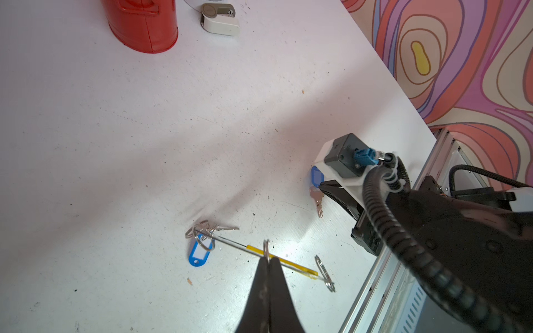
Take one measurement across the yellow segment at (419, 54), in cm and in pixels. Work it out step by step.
True size ≈ 9.2 cm
Opposite edges: (416, 41), (425, 74)
Apparent size = √((425 - 416)² + (74 - 41)²) = 34 px
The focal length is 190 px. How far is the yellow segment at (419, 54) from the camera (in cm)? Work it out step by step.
Depth = focal length × true size / apparent size = 190 × 9.2 / 34 = 51.4 cm
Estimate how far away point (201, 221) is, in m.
0.254
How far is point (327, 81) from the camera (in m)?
0.419
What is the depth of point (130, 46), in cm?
27.2
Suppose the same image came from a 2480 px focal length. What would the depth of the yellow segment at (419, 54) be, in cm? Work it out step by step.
Depth = focal length × true size / apparent size = 2480 × 9.2 / 34 = 671.1 cm
